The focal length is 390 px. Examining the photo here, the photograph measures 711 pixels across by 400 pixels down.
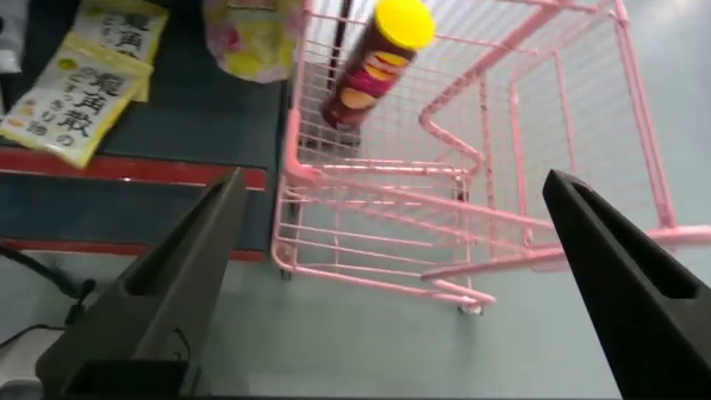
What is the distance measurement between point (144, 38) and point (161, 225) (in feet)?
1.47

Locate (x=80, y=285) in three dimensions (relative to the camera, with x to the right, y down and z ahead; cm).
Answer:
(-67.3, 20.8, 97.2)

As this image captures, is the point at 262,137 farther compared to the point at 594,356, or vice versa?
the point at 594,356

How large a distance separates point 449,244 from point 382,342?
0.34 m

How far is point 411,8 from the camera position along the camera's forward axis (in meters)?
0.40

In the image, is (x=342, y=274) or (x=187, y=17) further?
(x=342, y=274)

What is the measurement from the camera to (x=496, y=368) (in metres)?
1.15

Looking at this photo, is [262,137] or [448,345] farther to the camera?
[448,345]

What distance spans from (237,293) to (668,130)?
1847 mm

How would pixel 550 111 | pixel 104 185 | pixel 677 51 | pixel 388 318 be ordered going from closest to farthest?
pixel 104 185 < pixel 388 318 < pixel 550 111 < pixel 677 51

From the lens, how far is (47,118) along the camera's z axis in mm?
554

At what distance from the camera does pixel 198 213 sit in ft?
0.32

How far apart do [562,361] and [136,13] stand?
1.39 metres

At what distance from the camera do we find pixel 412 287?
113.0 centimetres

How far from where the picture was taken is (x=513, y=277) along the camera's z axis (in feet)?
4.08

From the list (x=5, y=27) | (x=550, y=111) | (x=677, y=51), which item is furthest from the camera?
(x=677, y=51)

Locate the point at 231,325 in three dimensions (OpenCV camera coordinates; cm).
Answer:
(-31.9, 32.4, 101.7)

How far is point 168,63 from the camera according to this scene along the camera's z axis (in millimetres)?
639

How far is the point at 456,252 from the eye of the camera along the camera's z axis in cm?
118.9

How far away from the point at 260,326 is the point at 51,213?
0.54m

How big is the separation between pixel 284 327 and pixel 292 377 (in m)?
0.13

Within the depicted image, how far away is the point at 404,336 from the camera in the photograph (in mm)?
1113

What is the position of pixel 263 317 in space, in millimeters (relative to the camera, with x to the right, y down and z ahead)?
(-242, 309, 1040)
